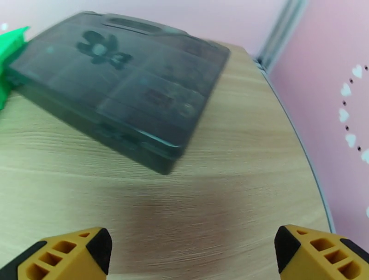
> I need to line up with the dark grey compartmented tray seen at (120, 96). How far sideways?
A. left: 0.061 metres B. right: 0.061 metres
A
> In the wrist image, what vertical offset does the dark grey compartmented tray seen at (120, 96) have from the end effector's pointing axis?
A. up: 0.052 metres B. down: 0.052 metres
A
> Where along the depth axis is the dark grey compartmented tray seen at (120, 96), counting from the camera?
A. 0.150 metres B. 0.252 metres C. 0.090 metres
A
